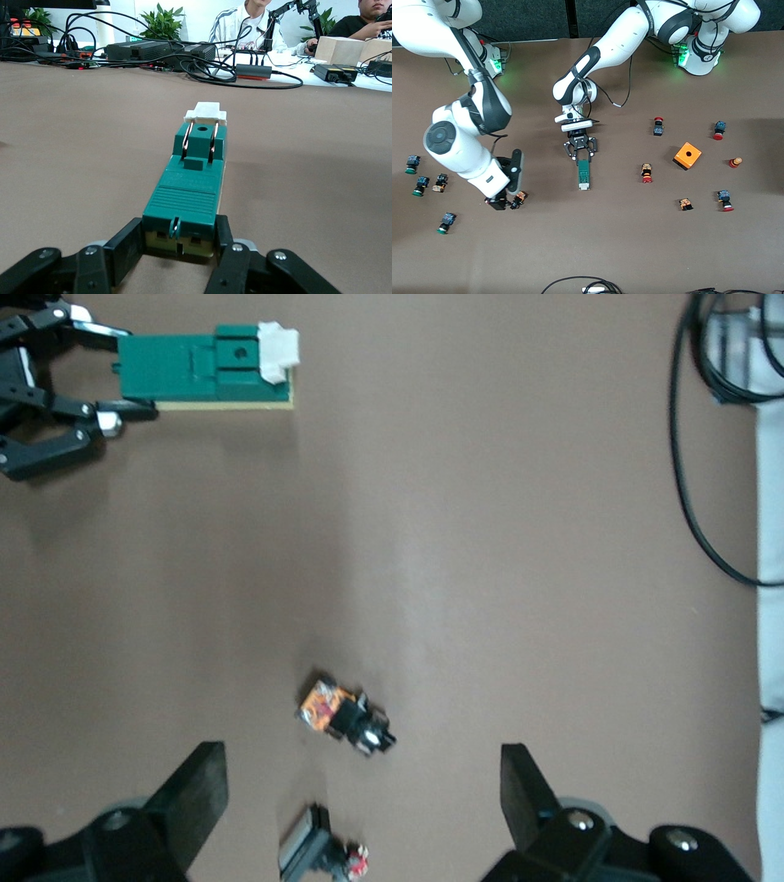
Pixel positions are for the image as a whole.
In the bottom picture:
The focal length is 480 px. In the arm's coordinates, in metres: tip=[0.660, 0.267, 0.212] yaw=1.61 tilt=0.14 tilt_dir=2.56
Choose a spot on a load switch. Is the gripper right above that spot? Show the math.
Load switch: at (203, 364)
Where the gripper would land: (357, 663)
Error right in the picture ≈ -0.108 m
Error up in the picture ≈ 0.224 m
Picture right, in the arm's axes = (cos(yaw), sin(yaw)) = (cos(1.61), sin(1.61)) = (-0.039, 0.999)
Picture up, in the arm's axes = (-sin(yaw), cos(yaw)) = (-0.999, -0.039)
Move = error right × picture right + error up × picture up = -0.108 × (-0.039, 0.999) + 0.224 × (-0.999, -0.039) = (-0.220, -0.117) m
New position = tip + move = (0.660, 0.267) + (-0.220, -0.117) = (0.440, 0.150) m
Distance to move = √((-0.220)² + (-0.117)²) = 0.249 m
Lined up (within 0.02 m)? 0.249 ≥ 0.02, so no
